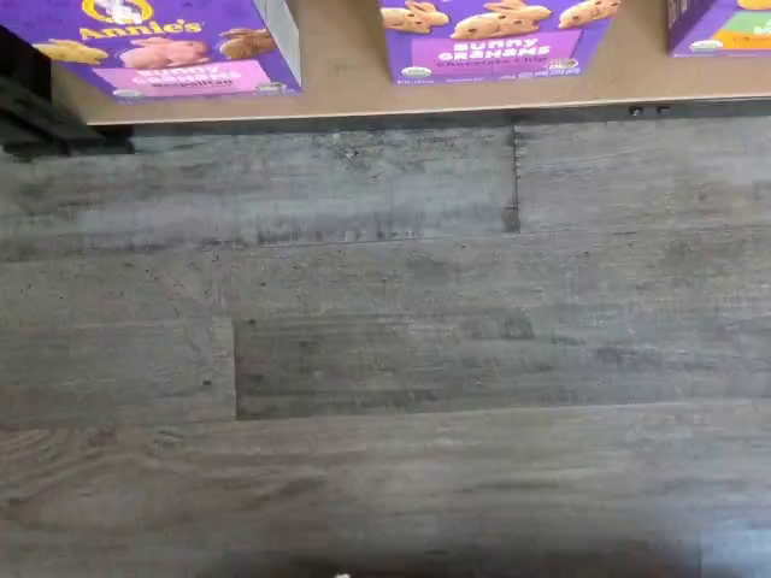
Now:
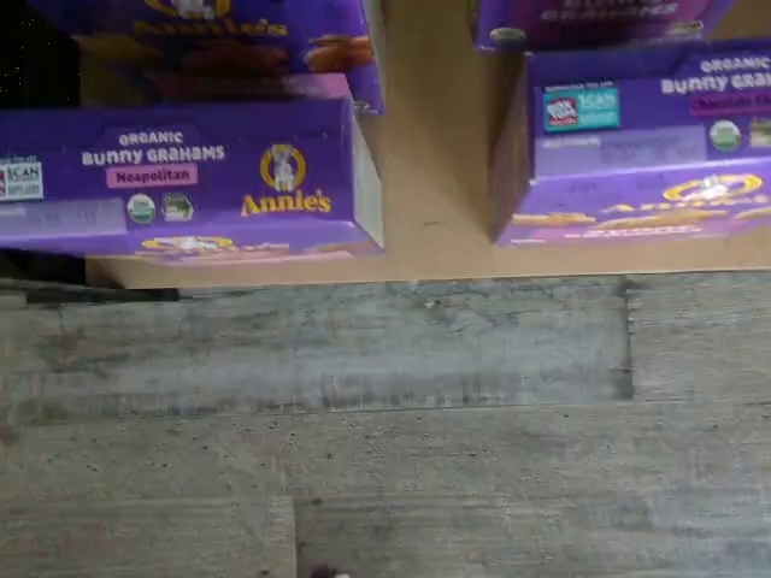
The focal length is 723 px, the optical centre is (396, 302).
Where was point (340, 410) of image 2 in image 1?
[272, 245]
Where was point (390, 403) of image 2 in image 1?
[315, 239]
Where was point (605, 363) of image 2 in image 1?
[496, 202]
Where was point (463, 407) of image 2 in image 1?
[377, 241]
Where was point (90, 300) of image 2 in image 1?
[58, 152]
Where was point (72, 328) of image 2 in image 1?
[42, 177]
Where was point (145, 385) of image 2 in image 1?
[104, 226]
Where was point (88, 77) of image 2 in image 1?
out of view
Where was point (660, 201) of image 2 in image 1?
out of view
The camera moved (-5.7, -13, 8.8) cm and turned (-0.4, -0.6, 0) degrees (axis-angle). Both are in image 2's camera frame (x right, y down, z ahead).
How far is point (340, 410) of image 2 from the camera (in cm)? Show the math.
Same point in image 1: (272, 245)
Lens distortion: small
With the camera's turn undone = (272, 245) rotated by (0.4, 0.6, 0) degrees = (280, 240)
Disparity in y = 240 - 410 = -170 px
Pixels from centre = 240 - 302 = -62 px
Depth = (focal length * move down - pixels from centre * move ahead) / disparity = (723 * (-13) - (-62) * 8.8) / (-170) = (-9399 - (-545.6)) / (-170) = -8853.4 / (-170) = 52.1 cm
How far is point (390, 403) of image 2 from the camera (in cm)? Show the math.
Same point in image 1: (315, 239)
Lens distortion: small
With the camera's turn undone = (315, 239) rotated by (0.4, 0.6, 0) degrees = (323, 234)
Disparity in y = 234 - 403 = -169 px
Pixels from centre = 234 - 302 = -68 px
Depth = (focal length * move down - pixels from centre * move ahead) / disparity = (723 * (-13) - (-68) * 8.8) / (-169) = (-9399 - (-598.4)) / (-169) = -8800.6 / (-169) = 52.1 cm
